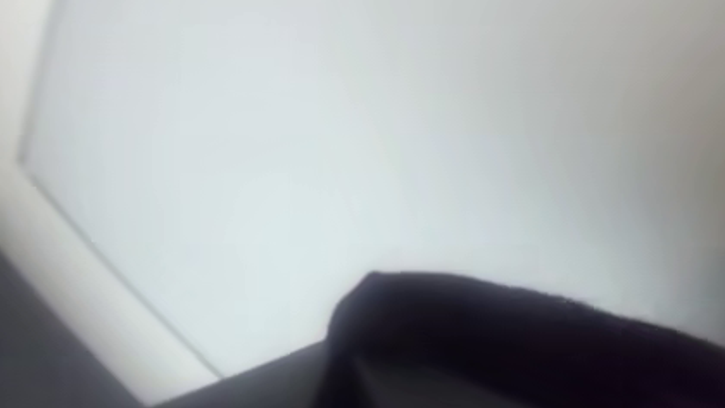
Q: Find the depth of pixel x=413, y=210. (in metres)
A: 0.815 m.
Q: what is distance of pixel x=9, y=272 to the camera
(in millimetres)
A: 1668 mm.
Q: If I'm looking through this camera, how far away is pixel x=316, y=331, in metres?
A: 1.069 m.
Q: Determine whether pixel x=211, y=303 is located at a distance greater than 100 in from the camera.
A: No.
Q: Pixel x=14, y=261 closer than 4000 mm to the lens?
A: Yes.
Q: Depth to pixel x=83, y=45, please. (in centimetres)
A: 95.3 cm.
